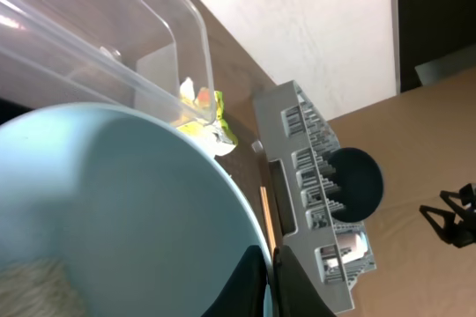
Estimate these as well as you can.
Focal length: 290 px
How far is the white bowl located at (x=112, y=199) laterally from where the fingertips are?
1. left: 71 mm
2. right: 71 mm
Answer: 1.
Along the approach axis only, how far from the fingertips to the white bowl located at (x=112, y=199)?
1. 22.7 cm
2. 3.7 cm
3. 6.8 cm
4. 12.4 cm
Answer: 2.
